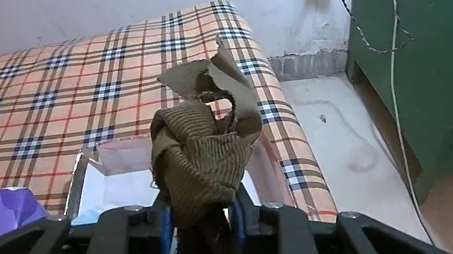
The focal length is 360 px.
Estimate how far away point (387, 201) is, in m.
0.78
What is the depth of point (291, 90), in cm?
116.7
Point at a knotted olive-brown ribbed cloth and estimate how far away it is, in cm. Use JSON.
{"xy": [200, 154], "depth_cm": 12.1}
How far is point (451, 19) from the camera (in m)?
0.55
